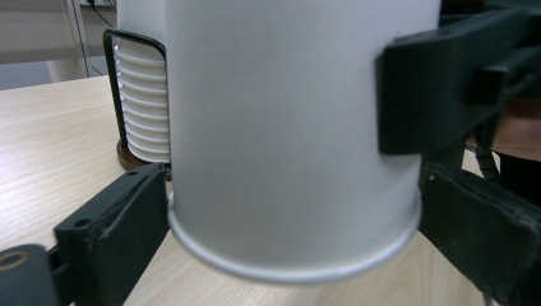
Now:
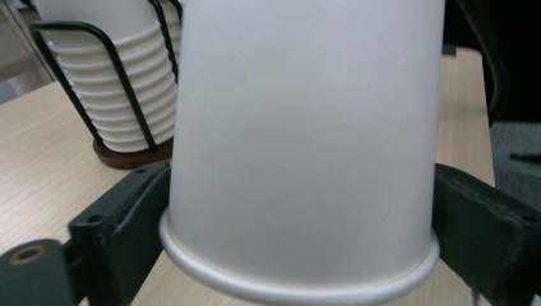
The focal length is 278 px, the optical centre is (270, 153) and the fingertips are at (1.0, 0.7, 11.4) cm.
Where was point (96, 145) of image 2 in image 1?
[120, 147]
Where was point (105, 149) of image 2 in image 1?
[127, 153]
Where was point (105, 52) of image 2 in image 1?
[162, 68]
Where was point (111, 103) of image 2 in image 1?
[150, 114]
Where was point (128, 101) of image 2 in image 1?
[166, 115]
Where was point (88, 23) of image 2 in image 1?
[158, 41]
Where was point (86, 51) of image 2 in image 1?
[145, 63]
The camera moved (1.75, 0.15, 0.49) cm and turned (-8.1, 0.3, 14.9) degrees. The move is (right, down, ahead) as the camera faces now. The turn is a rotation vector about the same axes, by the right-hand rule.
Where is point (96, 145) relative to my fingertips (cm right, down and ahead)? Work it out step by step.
Match in image 1: (120, 147)
Lens distortion: small
Corrected for the turn = (120, 147) rotated by (8.1, -0.3, -14.9) degrees = (116, 147)
Shift in x = 116 - 96 = 20 px
Pixels from centre = 116 - 270 = -154 px
Depth = (focal length * move right - pixels from centre * move ahead) / shift = (278 * 1.75 - (-154) * 0.49) / 20 = (486.5 - (-75.46)) / 20 = 561.96 / 20 = 28.1 cm
Right of the camera ~ -17.8 cm
Down from the camera ~ -0.8 cm
From the fingertips = (right, down, depth) - fingertips = (-17.8, -0.8, 28.1) - (1.0, 0.7, 11.4) = (-18.8, -1.5, 16.7) cm
Would the fingertips close on that exact spot? no
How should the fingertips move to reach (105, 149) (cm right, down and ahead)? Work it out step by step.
Match in image 1: (127, 153)
Lens distortion: small
Corrected for the turn = (127, 153) rotated by (8.1, -0.3, -14.9) degrees = (125, 151)
Shift in x = 125 - 105 = 20 px
Pixels from centre = 125 - 270 = -145 px
Depth = (focal length * move right - pixels from centre * move ahead) / shift = (278 * 1.75 - (-145) * 0.49) / 20 = (486.5 - (-71.05)) / 20 = 557.55 / 20 = 27.9 cm
Right of the camera = (x - centre x) * depth / focal length = (105 - 270) * 27.9 / 278 = -16.6 cm
Down from the camera = (y - centre y) * depth / focal length = (149 - 153) * 27.9 / 278 = -0.4 cm
From the fingertips = (right, down, depth) - fingertips = (-16.6, -0.4, 27.9) - (1.0, 0.7, 11.4) = (-17.6, -1.1, 16.5) cm
Would the fingertips close on that exact spot? no
